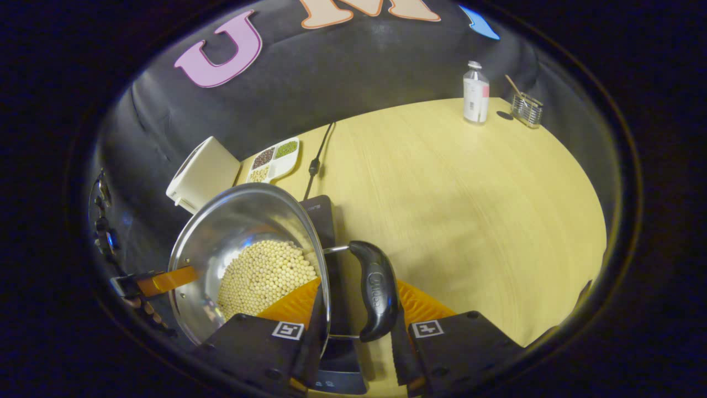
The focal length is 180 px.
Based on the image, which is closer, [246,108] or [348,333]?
[348,333]

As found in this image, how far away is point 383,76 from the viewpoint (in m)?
0.341

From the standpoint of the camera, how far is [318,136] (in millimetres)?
439

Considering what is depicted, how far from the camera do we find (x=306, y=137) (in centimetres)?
45.9

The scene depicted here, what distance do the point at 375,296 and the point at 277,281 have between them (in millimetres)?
139

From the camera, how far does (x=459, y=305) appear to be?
6.18 inches

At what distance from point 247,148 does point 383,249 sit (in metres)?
0.526

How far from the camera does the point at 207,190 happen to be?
0.321 meters

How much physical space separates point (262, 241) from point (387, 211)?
191 millimetres

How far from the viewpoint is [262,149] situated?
50.0 centimetres

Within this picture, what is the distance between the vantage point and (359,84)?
0.362m

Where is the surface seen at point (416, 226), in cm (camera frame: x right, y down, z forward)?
(8.8, 3.8, 23.8)

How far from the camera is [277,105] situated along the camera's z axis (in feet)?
1.247

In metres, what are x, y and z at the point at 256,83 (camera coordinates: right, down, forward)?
(-0.258, -0.358, 0.304)

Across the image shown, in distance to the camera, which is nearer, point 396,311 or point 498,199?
point 396,311

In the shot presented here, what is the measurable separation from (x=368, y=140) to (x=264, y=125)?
0.325 metres

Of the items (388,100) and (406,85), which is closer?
(406,85)
